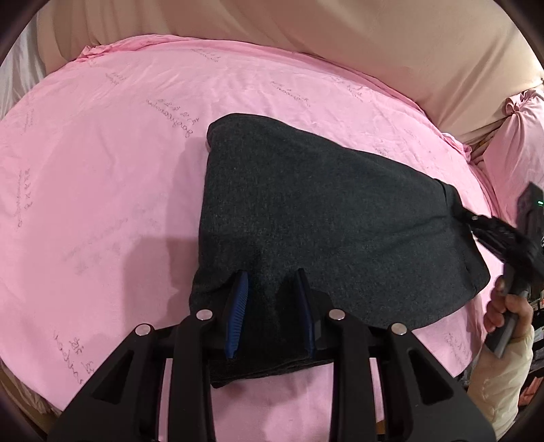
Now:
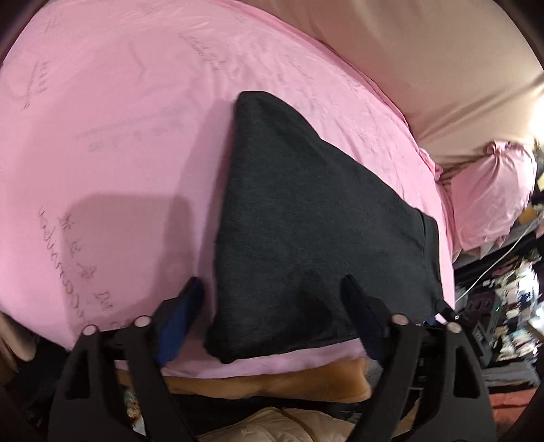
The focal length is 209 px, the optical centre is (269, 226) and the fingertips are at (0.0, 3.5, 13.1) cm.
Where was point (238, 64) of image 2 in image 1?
[215, 114]
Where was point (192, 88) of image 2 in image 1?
[163, 167]
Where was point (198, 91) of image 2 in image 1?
[171, 169]
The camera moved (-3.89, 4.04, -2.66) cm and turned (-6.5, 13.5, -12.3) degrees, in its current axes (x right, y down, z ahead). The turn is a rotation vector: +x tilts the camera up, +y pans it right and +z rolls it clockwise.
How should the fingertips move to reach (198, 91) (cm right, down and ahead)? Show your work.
In image 1: (171, 169)
Lens distortion: large, but it has little effect on this depth
With the camera's turn undone = (171, 169) rotated by (6.5, -13.5, 12.3) degrees = (117, 101)
Parallax in x = 117 - 198 = -81 px
Pixels from centre = 117 - 269 = -152 px
Depth = (focal length * move right - pixels from centre * move ahead) / parallax = (209 * (-3.89) - (-152) * (-2.66)) / (-81) = (-813.01 - 404.32) / (-81) = -1217.33 / (-81) = 15.0 cm
Right of the camera ~ -6.4 cm
Down from the camera ~ -12.1 cm
From the fingertips = (right, down, depth) - fingertips = (-6.4, -12.1, 15.0) - (0.0, 3.5, 13.1) = (-6.4, -15.6, 1.9) cm
Is that point where the fingertips would close? no
